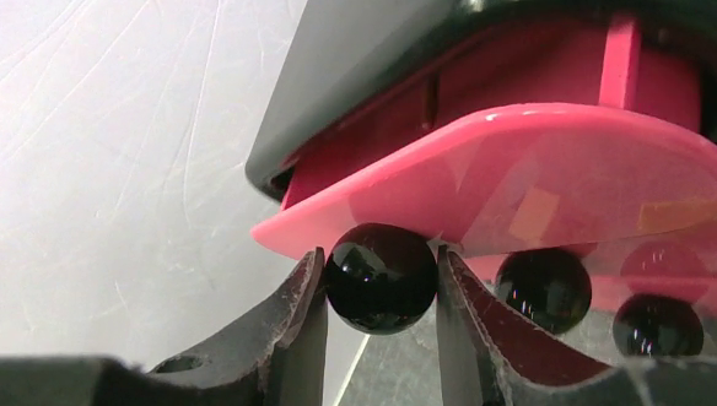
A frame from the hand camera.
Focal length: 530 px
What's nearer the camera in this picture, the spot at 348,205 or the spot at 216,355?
The closer one is the spot at 216,355.
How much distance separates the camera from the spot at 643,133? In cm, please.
The spot at 643,133 sits about 7.0 cm away.
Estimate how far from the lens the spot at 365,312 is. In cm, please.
Depth: 13.2 cm.
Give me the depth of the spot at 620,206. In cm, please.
About 9.2 cm from the camera.
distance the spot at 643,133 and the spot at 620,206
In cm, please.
2.6 cm
